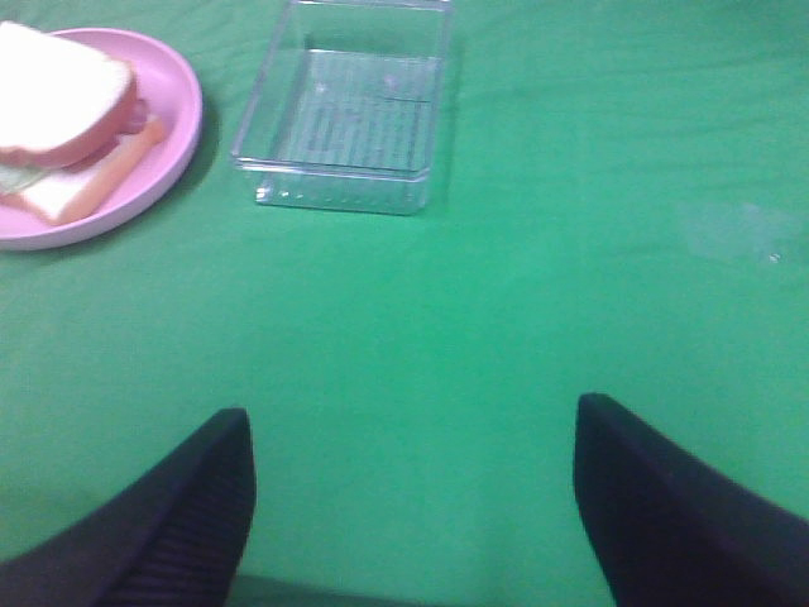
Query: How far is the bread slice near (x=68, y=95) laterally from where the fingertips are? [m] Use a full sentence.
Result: Measured sideways from the fingers, the position of the bread slice near (x=68, y=95) is 0.219 m left.
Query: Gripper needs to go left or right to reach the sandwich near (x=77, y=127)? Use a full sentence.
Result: Measured against the claw, the sandwich near (x=77, y=127) lies left.
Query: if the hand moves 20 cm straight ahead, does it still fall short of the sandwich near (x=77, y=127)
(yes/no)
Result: Yes
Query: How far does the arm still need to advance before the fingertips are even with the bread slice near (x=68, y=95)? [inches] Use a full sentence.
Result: Projected onto the approach axis, the distance from the fingertips to the bread slice near (x=68, y=95) comes to 13.8 in.
